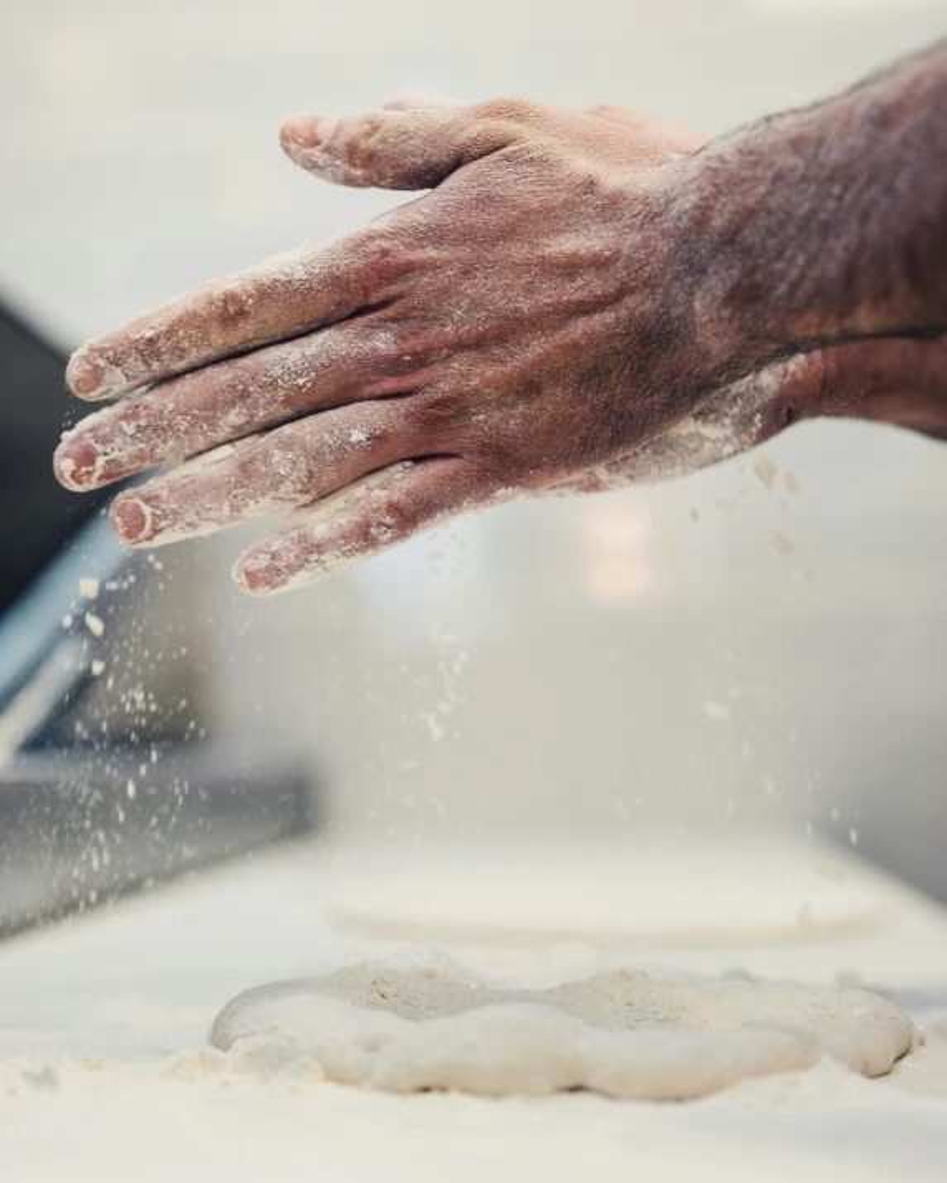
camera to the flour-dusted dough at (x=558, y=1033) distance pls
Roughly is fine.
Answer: From the lens, the flour-dusted dough at (x=558, y=1033) is about 52 cm away.
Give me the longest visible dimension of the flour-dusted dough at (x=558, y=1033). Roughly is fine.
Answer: Measured end to end, the flour-dusted dough at (x=558, y=1033) is approximately 20 cm.
